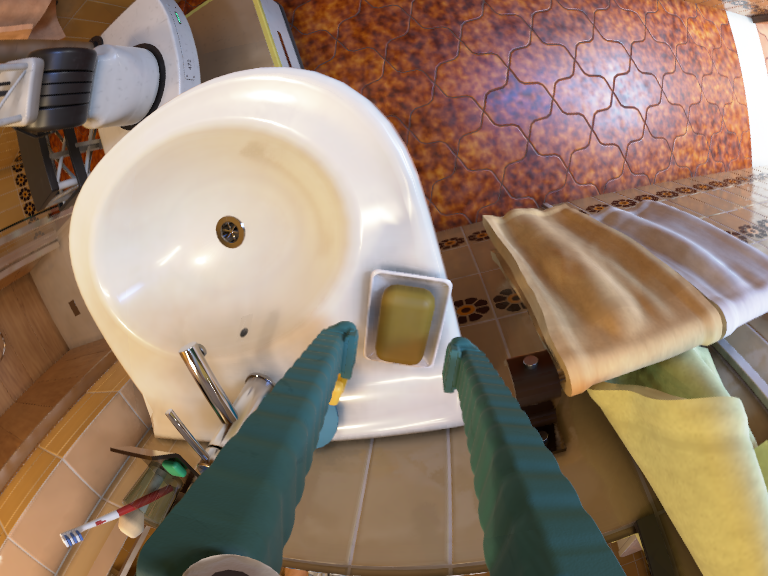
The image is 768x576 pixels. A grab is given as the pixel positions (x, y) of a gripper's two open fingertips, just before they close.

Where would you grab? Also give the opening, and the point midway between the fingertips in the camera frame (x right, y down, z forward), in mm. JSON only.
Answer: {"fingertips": [[363, 313], [446, 326]], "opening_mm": 90, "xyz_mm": [23, 34, 349]}

